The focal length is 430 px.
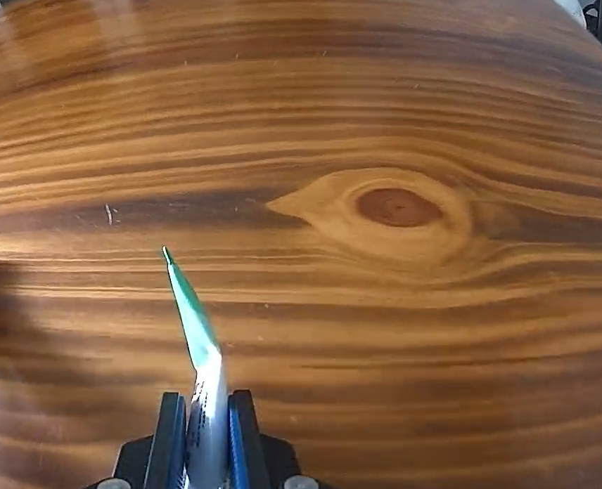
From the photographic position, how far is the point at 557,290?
19.5 centimetres

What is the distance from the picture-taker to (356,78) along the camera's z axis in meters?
0.287

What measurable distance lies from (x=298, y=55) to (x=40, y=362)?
268mm

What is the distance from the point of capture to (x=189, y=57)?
306 mm

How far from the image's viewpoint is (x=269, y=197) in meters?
0.221

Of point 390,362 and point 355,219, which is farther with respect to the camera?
point 355,219

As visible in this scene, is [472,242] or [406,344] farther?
[472,242]

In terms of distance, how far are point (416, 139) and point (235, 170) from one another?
0.362ft

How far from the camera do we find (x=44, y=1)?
0.438 m

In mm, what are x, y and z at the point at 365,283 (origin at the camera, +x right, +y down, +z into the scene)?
(29, 17, 194)

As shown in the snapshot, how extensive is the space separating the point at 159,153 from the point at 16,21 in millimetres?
394

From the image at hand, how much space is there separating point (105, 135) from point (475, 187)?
0.748 feet

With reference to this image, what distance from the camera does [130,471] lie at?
7.2 centimetres

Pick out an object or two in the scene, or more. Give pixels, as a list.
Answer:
- thin tube [205, 418]

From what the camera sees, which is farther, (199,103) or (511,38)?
(511,38)

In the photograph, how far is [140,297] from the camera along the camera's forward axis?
186mm

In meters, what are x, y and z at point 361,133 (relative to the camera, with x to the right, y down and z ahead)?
(0.038, -0.066, 0.252)

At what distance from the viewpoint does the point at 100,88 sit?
0.289 metres
